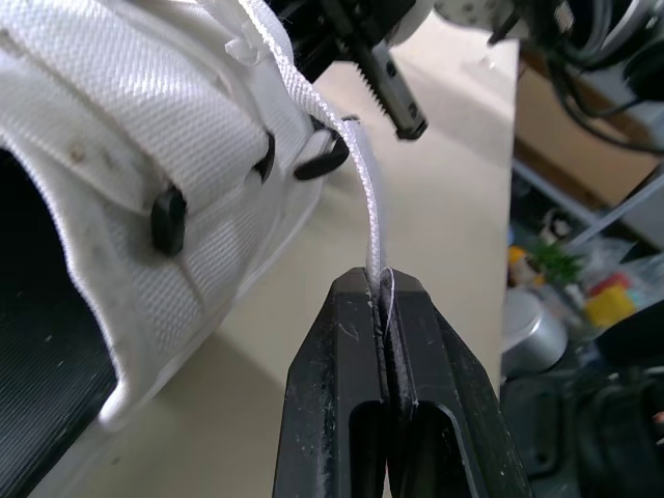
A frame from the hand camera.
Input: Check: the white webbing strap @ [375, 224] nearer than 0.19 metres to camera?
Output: yes
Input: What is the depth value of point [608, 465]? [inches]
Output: around 9.1 inches
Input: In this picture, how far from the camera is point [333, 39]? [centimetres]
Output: around 15.2 centimetres
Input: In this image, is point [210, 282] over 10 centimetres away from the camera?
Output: no
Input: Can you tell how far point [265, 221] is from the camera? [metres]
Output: around 0.093 metres
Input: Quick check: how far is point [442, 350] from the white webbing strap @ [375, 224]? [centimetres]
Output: around 3.0 centimetres
